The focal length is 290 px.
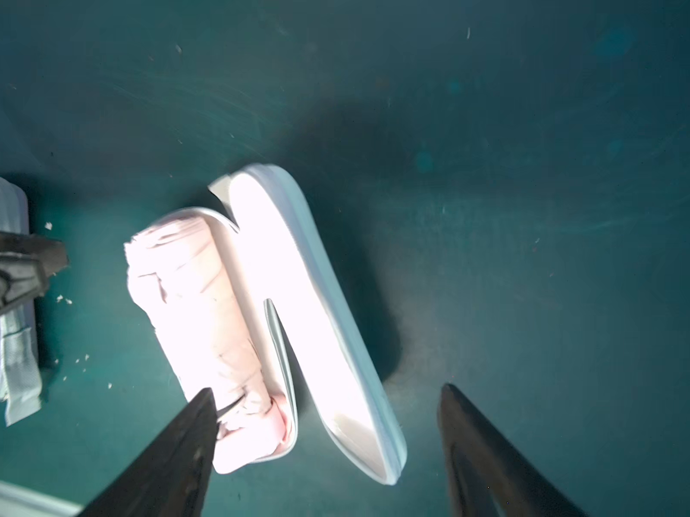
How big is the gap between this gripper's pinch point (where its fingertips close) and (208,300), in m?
0.12

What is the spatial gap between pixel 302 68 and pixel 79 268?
238 mm

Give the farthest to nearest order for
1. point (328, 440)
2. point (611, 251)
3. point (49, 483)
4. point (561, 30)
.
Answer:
point (49, 483) → point (328, 440) → point (611, 251) → point (561, 30)

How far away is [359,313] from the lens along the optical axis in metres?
0.21

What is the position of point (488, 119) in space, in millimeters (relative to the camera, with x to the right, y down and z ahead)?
(89, -81, 187)

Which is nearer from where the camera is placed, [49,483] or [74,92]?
[74,92]

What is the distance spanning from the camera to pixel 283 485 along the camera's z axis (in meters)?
0.24

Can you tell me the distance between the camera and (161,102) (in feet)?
0.65

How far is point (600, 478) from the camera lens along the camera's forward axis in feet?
0.73

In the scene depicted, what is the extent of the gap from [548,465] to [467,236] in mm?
162

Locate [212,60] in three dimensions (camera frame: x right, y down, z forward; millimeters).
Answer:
(-94, -131, 191)

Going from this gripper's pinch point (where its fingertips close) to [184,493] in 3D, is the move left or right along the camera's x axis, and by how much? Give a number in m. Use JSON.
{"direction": "left", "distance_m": 0.038}

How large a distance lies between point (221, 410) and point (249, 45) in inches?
9.09

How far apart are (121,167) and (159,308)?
11.9 cm

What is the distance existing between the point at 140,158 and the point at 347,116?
0.527 feet

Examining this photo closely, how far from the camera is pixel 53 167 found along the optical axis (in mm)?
214

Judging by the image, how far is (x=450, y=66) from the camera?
18.3cm

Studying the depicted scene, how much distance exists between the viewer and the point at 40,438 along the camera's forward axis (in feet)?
0.86

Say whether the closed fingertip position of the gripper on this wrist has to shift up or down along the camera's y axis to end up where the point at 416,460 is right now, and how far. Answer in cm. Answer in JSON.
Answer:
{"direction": "down", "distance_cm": 9.5}

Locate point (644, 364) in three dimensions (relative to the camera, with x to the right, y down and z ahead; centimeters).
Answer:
(18.9, 6.3, 20.6)

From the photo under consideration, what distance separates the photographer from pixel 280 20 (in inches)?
7.24

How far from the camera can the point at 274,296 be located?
0.586 feet

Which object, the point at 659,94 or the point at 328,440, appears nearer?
the point at 659,94

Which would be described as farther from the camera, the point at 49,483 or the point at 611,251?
the point at 49,483

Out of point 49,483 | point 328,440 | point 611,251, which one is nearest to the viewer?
point 611,251

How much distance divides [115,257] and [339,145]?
0.656 feet

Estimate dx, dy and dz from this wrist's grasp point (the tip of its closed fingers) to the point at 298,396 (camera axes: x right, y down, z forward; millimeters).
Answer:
(-29, 54, 133)
